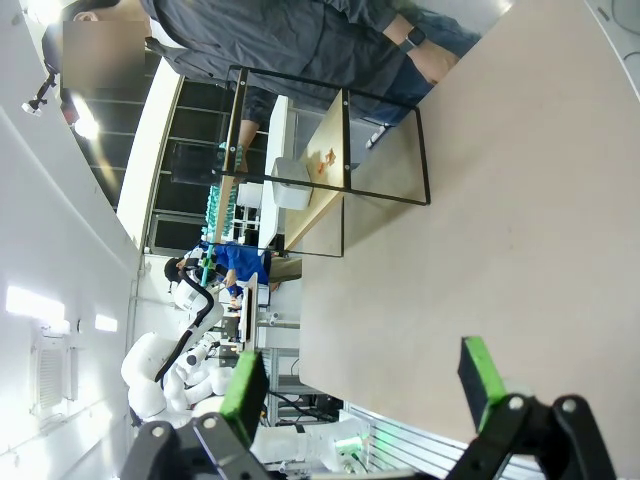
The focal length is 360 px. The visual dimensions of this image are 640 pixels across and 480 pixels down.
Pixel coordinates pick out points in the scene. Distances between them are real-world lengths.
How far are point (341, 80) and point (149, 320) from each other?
4947 mm

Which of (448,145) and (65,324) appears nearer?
(448,145)

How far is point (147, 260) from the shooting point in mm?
4912

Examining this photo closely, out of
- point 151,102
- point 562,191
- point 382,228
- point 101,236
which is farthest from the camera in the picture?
point 151,102

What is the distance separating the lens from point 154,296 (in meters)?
4.88

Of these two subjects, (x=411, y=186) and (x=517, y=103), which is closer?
(x=517, y=103)

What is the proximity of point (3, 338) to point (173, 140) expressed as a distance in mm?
4299

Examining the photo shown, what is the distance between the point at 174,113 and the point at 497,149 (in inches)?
230.79

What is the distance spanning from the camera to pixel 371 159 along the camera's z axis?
858 millimetres

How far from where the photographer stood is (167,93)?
17.012ft

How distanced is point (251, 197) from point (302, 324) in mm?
2562

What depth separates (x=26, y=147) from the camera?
5.602 ft

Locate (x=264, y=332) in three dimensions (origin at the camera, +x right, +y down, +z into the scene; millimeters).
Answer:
(-341, 560, 2464)

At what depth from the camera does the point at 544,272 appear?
36.1cm

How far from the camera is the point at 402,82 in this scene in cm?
73.5

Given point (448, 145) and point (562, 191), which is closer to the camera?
point (562, 191)

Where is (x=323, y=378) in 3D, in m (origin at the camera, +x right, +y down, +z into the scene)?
(0.028, 0.371, 1.023)

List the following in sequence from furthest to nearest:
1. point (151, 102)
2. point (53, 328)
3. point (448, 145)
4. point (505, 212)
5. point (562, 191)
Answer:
point (151, 102) > point (53, 328) > point (448, 145) > point (505, 212) > point (562, 191)

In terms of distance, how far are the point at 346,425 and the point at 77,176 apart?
9.390 ft

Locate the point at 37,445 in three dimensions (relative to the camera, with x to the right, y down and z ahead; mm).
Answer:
(-2111, 1483, 1906)

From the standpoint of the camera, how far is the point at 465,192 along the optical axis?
0.52 meters

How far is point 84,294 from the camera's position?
3058 mm

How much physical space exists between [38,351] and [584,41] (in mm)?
3173
